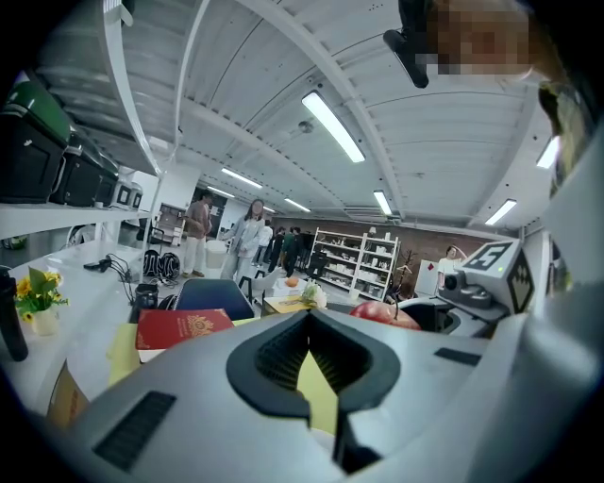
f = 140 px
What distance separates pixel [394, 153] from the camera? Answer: 186.6 centimetres from the camera.
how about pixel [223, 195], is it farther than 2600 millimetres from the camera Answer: Yes
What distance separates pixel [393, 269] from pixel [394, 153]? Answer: Best guess: 320.7 centimetres.
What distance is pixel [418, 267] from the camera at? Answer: Depth: 341.2 centimetres.
